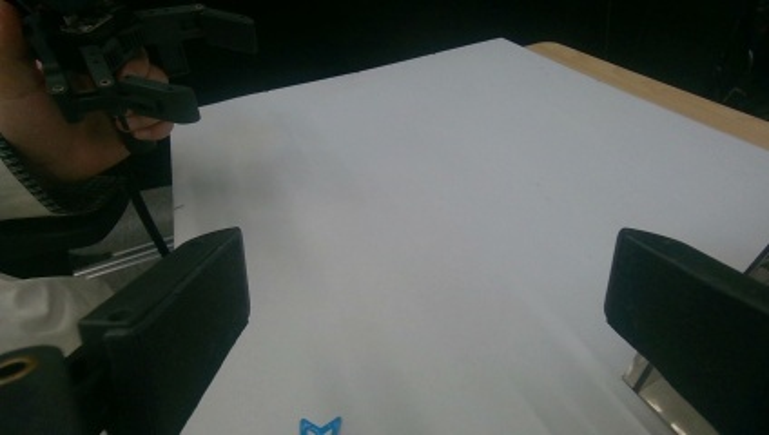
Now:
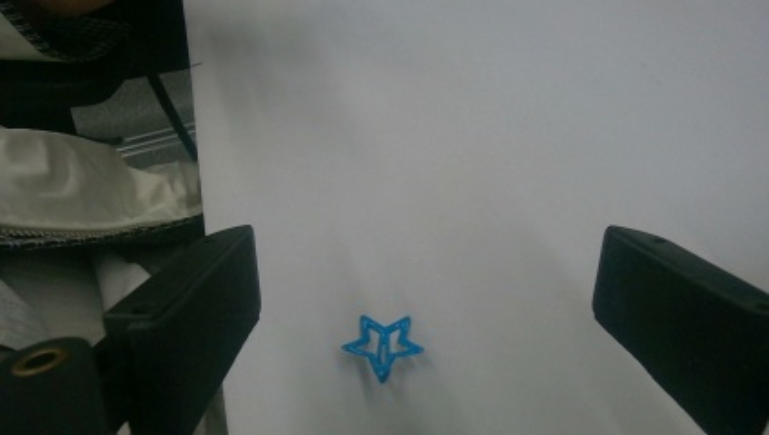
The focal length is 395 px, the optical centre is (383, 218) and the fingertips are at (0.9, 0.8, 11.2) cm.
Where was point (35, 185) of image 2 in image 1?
[35, 326]
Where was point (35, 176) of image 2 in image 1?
[36, 318]
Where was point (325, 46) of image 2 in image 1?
[285, 183]
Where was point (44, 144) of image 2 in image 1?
[46, 288]
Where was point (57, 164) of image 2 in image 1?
[55, 304]
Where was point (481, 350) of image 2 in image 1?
out of view
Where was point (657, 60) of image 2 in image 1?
[547, 180]
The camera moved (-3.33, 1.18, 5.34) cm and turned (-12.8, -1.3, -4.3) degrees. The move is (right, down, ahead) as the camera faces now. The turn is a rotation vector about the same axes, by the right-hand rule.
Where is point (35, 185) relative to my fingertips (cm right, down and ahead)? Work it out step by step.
Match in image 1: (35, 326)
Lens distortion: small
With the camera's turn undone = (35, 326) rotated by (12.8, 1.3, 4.3) degrees = (56, 210)
Disparity in y = 210 − 185 = 25 px
Pixels from centre = 210 − 218 = -8 px
Depth = (focal length × move down − pixels from centre × move ahead) ÷ disparity = (395 × 1.18 − (-8) × 5.34) ÷ 25 = (466.1 − (-42.72)) ÷ 25 = 508.82 ÷ 25 = 20.4 cm
Right of the camera ≈ -18.2 cm
Down from the camera ≈ -1.7 cm
Offset = (right, down, depth) − fingertips = (-18.2, -1.7, 20.4) − (0.9, 0.8, 11.2) = (-19.1, -2.5, 9.2) cm
Would the fingertips close on that exact spot? no
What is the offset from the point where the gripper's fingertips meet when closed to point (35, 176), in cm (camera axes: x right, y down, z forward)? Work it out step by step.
Match in image 1: (36, 318)
Lens distortion: small
With the camera's turn undone = (36, 318) rotated by (12.8, 1.3, 4.3) degrees = (56, 202)
Disparity in y = 202 − 176 = 26 px
Pixels from centre = 202 − 218 = -16 px
Depth = (focal length × move down − pixels from centre × move ahead) ÷ disparity = (395 × 1.18 − (-16) × 5.34) ÷ 26 = (466.1 − (-85.44)) ÷ 26 = 551.54 ÷ 26 = 21.2 cm
Right of the camera ≈ -18.9 cm
Down from the camera ≈ -2.3 cm
Offset = (right, down, depth) − fingertips = (-18.9, -2.3, 21.2) − (0.9, 0.8, 11.2) = (-19.8, -3.1, 10.0) cm
Would the fingertips close on that exact spot? no
